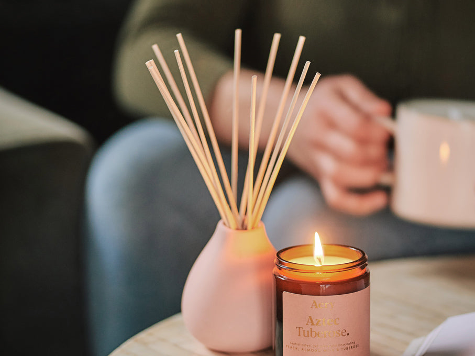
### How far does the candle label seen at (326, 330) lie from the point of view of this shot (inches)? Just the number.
25.5

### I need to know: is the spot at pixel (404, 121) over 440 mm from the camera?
yep

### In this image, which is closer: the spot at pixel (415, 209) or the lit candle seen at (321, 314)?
lit candle seen at (321, 314)

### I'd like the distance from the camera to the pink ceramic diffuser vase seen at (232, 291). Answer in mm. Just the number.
697

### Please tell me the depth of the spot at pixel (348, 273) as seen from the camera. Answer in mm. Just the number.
653

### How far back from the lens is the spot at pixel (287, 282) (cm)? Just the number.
65.5

